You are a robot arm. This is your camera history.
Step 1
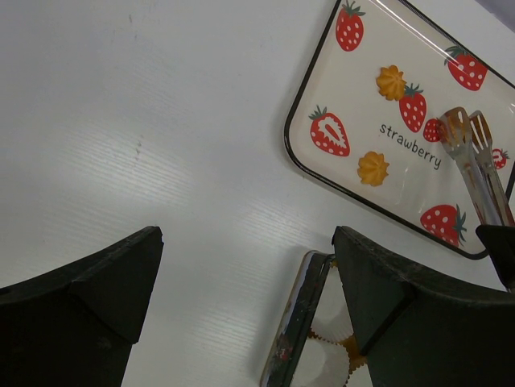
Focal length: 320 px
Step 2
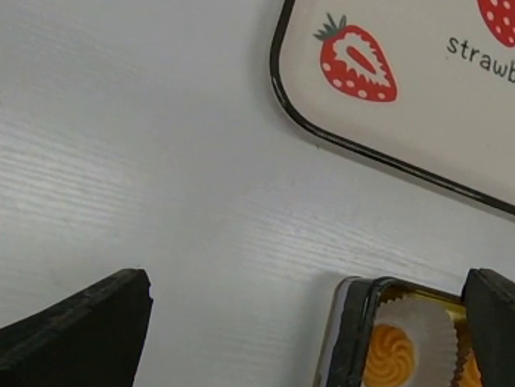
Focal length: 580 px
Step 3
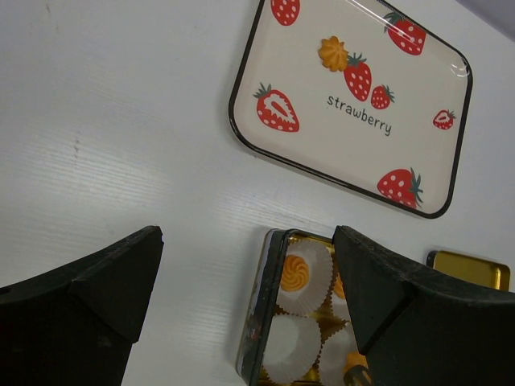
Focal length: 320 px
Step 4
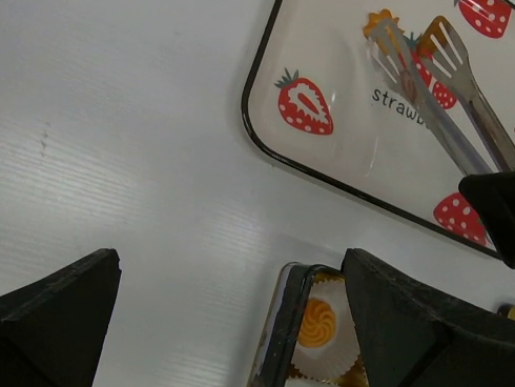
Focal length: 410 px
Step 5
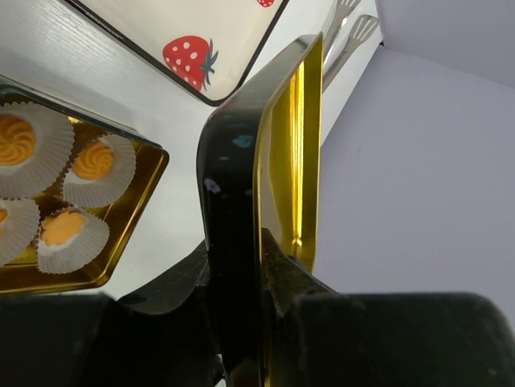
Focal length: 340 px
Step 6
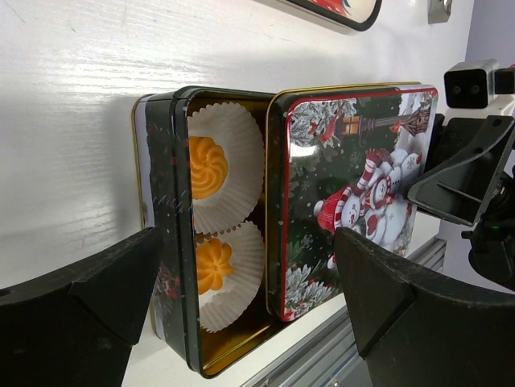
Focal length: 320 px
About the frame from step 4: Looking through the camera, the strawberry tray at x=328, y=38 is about 38.7 centimetres away.
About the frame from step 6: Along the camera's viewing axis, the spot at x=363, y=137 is 21.0 centimetres out.
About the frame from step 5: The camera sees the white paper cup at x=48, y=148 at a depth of 29.2 centimetres.
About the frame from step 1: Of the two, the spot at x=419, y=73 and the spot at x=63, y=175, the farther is the spot at x=419, y=73.
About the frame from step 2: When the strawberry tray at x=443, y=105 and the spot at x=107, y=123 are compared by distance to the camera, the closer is the spot at x=107, y=123.
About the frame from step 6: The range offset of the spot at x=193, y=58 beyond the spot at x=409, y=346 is 12.5 centimetres.
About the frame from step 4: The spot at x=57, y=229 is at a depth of 29.7 centimetres.
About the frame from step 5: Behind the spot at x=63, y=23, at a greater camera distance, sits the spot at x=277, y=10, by 18.0 centimetres.
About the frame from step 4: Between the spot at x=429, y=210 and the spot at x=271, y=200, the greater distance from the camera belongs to the spot at x=429, y=210.
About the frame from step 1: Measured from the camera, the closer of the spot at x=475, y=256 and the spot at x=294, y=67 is the spot at x=294, y=67.
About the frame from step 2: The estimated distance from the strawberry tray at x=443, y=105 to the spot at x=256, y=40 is 13.7 centimetres.
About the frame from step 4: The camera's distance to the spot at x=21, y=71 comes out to 29.7 centimetres.
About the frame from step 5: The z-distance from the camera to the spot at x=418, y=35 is 73.1 centimetres.
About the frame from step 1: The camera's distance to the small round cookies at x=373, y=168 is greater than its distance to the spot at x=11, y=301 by 32.9 centimetres.
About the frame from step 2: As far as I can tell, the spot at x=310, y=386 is 35.4 centimetres from the camera.
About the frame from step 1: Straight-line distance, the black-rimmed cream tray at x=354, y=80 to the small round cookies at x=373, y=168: 11.0 centimetres.
